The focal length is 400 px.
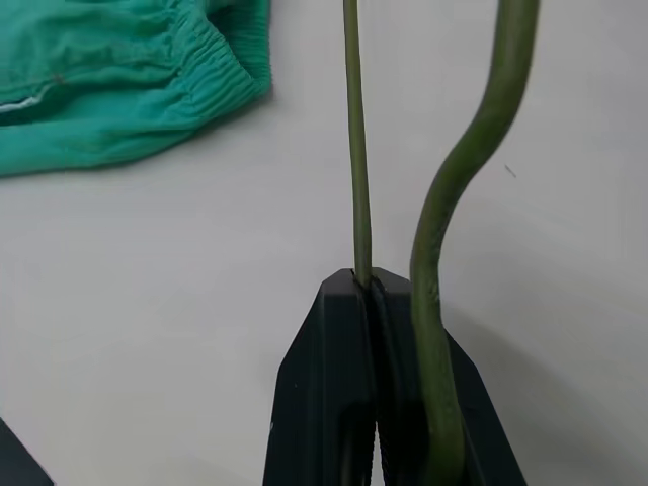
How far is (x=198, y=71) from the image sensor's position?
0.156 metres

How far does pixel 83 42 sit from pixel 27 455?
0.160m

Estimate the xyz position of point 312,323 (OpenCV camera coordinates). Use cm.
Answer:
(-0.2, 1.4, 7.2)

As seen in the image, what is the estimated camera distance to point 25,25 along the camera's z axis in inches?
6.38

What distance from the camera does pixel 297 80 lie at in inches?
6.21

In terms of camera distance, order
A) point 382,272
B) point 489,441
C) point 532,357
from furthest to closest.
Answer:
point 532,357, point 382,272, point 489,441

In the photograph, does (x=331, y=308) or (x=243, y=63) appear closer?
(x=331, y=308)

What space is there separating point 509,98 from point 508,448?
0.049 metres

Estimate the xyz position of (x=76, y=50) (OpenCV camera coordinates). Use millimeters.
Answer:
(-102, -81, 161)

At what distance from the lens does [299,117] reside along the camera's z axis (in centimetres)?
15.3

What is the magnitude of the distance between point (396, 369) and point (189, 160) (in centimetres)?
12.5

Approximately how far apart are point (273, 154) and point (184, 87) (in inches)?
1.91

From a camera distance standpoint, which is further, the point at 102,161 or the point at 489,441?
the point at 102,161

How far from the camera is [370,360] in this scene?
6.2cm

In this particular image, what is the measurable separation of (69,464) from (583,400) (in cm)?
17.2

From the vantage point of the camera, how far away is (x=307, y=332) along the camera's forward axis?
0.233 feet

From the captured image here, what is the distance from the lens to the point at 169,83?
162 millimetres

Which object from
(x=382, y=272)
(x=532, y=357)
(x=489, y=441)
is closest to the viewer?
(x=489, y=441)

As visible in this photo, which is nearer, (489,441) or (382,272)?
(489,441)

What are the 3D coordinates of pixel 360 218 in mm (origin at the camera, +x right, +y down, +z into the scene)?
(10, -7, 101)

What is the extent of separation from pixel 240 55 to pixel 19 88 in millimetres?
93

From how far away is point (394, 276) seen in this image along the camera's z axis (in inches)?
3.22

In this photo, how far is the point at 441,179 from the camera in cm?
5.7
